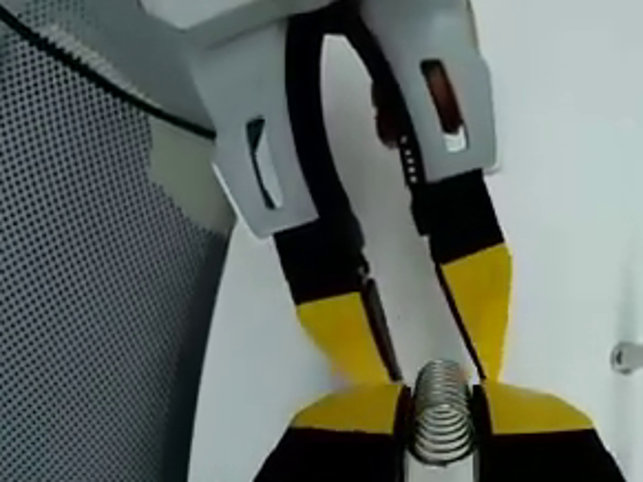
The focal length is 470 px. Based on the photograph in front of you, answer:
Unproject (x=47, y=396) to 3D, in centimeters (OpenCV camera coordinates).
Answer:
(-14.6, 8.3, 20.4)

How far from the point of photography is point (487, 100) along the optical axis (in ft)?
0.398

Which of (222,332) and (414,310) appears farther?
(222,332)

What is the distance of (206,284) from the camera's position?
0.292 m

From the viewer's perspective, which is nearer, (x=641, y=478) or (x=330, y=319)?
(x=330, y=319)

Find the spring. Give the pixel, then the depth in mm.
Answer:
[445,410], 104 mm

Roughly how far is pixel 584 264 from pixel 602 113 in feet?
0.316

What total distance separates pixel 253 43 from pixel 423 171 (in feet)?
0.200

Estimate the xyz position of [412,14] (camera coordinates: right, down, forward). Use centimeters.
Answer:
(2.3, -6.3, 11.8)

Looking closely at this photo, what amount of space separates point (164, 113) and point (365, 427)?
8.44 inches

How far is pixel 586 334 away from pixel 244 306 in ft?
0.586

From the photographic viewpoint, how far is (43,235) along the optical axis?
0.206m

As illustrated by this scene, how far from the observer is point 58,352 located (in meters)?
0.212

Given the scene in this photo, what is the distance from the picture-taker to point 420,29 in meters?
0.119

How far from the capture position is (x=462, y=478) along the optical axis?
0.199 meters

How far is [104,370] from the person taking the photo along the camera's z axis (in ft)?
0.773

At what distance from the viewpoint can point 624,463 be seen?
179 mm

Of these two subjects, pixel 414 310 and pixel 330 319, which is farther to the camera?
pixel 414 310
